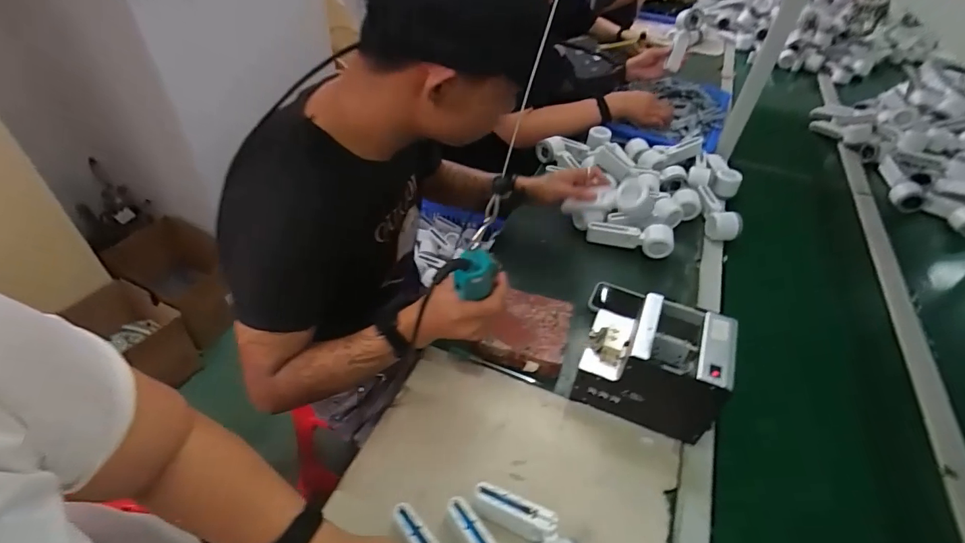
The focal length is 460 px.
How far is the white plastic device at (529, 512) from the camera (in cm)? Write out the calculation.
Edges: (473, 492), (573, 542)
Actual size ~ 13.4 cm
Size in pixels = sqrt((573 - 473)**2 + (542 - 492)**2) = 112 px
Distance = focal length * actual size / size in pixels = 460 * 13.4 / 112 = 55.0 cm
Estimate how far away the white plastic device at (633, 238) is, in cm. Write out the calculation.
Edges: (586, 239), (674, 242)
Actual size ~ 18.2 cm
Size in pixels = sqrt((674 - 586)**2 + (242 - 239)**2) = 88 px
Distance = focal length * actual size / size in pixels = 460 * 18.2 / 88 = 95.1 cm
